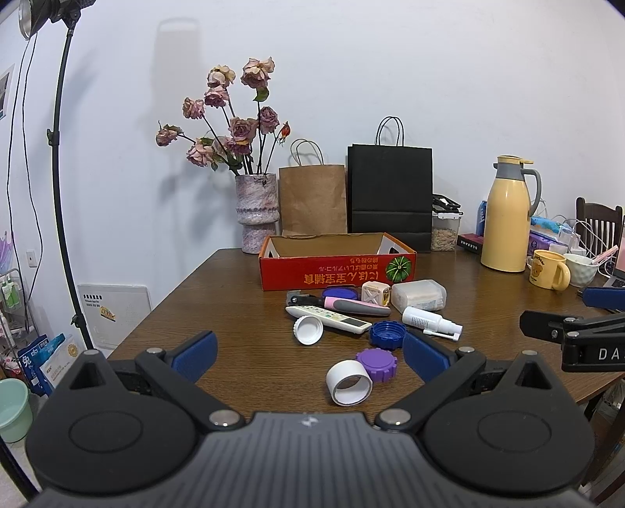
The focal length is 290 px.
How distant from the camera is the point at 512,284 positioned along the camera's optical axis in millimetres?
577

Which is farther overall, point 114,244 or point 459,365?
point 114,244

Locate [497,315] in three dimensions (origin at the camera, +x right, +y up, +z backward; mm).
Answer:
(341, -99, -449)

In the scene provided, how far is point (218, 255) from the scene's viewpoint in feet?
2.834

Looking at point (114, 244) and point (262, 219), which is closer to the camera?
point (262, 219)

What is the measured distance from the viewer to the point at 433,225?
86.5 cm

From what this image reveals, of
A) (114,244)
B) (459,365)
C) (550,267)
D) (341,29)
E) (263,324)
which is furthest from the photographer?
(114,244)

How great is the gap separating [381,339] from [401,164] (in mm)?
608

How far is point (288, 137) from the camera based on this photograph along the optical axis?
0.885 metres

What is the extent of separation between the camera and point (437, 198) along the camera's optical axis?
2.786 feet

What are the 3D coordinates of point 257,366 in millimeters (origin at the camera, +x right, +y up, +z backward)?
(-69, -134, -351)

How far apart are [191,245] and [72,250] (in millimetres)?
641

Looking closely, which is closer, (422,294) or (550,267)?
(422,294)

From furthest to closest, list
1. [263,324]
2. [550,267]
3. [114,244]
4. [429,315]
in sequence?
[114,244] → [550,267] → [263,324] → [429,315]

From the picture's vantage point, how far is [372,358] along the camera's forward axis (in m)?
0.333

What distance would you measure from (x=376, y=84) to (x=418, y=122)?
0.192 meters

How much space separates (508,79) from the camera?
2.586 feet

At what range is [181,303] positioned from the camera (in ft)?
1.730

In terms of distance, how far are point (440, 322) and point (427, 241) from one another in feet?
1.673

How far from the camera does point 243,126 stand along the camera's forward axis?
672 millimetres

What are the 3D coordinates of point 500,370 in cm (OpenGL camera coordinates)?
(6.5, -3.8, -7.9)

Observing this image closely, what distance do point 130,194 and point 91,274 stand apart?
432 millimetres

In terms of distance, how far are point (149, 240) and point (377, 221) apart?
2.689 ft
